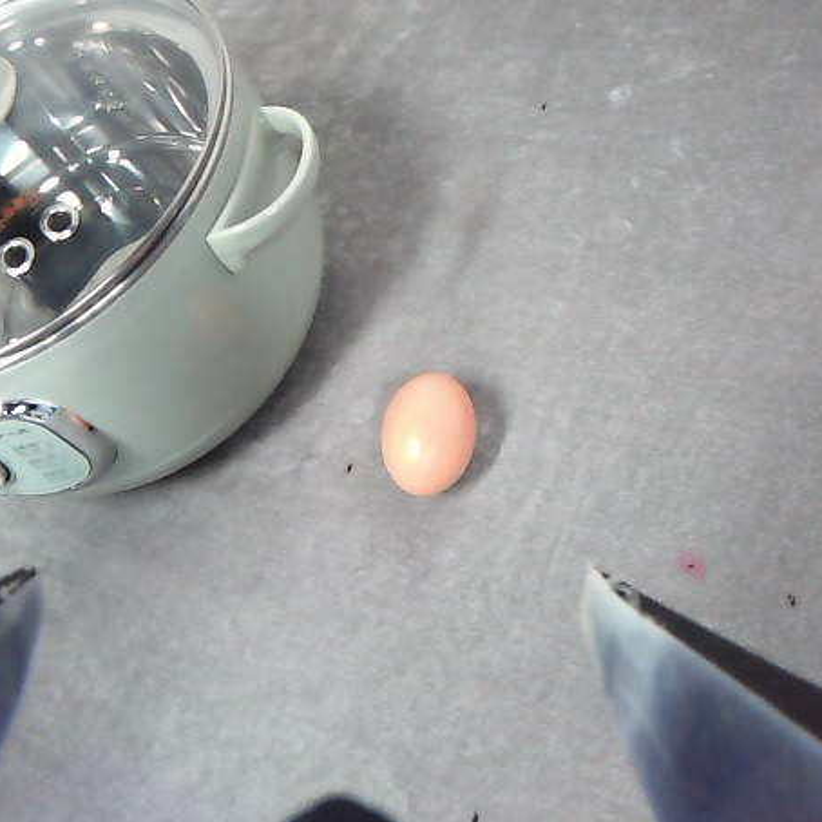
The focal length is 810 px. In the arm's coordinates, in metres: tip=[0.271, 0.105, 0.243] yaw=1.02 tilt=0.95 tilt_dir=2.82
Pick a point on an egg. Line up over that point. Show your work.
Egg: pixel (430, 431)
Going straight down, the gripper lands at: (502, 787)
Gap right in the image ≈ -0.011 m
Gap up in the image ≈ 0.136 m
Image right, in the arm's axes = (cos(yaw), sin(yaw)) = (cos(1.02), sin(1.02)) = (0.523, 0.852)
Image up, in the arm's axes = (-sin(yaw), cos(yaw)) = (-0.852, 0.523)
Move = gap right × image right + gap up × image up = -0.011 × (0.523, 0.852) + 0.136 × (-0.852, 0.523) = (-0.122, 0.062) m
Target = tip + move = (0.271, 0.105) + (-0.122, 0.062) = (0.149, 0.167) m
Length of the move = √((-0.122)² + 0.062²) = 0.137 m
Lined up before the move (within 0.02 m)? 0.137 ≥ 0.02, so no
